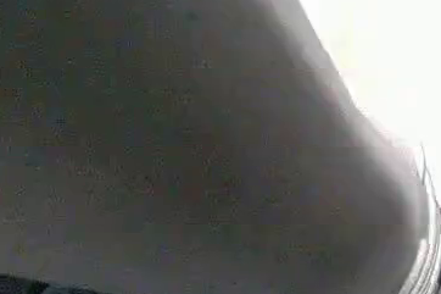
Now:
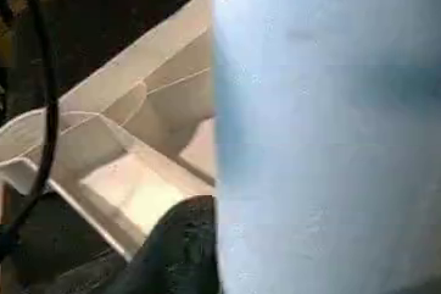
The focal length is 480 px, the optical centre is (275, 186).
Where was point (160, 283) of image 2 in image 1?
on the gripper
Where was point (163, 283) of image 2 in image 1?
on the gripper
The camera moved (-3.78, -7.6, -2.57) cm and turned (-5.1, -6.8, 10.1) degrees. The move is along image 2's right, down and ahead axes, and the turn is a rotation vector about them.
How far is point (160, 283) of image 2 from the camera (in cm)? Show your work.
In image 1: it moves with the camera, so can't triangulate
Depth by eye ≈ 7.0 cm
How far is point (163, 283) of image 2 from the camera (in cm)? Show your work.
In image 1: it moves with the camera, so can't triangulate
Depth by eye ≈ 7.0 cm
